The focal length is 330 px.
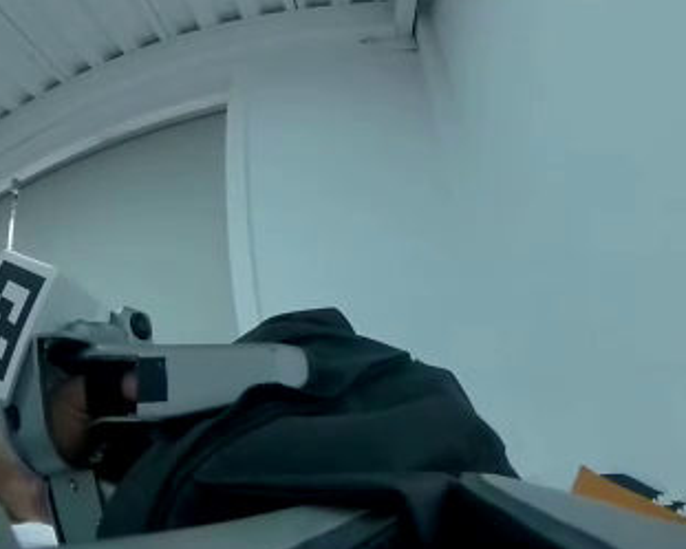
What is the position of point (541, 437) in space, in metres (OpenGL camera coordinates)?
(0.606, -0.534, -0.861)

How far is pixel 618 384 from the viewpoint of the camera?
1.669 feet

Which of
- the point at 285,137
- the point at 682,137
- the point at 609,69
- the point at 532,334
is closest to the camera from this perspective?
the point at 682,137

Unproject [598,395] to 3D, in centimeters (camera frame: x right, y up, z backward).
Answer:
(56.6, -28.3, -57.7)

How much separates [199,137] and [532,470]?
2192 mm

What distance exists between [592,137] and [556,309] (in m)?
0.45

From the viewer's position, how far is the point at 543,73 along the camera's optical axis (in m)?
0.68

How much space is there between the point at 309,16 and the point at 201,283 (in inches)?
58.64

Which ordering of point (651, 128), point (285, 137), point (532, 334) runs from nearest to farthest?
point (651, 128), point (532, 334), point (285, 137)

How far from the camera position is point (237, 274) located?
4.727ft

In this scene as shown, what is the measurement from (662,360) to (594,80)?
1.906 ft

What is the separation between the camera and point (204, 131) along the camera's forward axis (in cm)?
180.0

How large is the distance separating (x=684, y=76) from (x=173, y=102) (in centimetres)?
215.1

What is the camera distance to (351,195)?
147.3 centimetres

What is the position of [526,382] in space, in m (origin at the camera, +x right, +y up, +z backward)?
(0.587, -0.364, -0.949)

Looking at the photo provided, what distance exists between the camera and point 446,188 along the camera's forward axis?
1438mm

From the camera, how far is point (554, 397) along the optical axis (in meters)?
0.77

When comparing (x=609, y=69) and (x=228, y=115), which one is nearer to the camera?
(x=609, y=69)

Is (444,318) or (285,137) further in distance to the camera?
(285,137)

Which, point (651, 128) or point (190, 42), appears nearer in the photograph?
point (651, 128)

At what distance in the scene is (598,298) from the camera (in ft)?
1.87

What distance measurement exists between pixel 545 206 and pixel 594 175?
0.21m

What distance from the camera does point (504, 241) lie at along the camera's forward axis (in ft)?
3.37
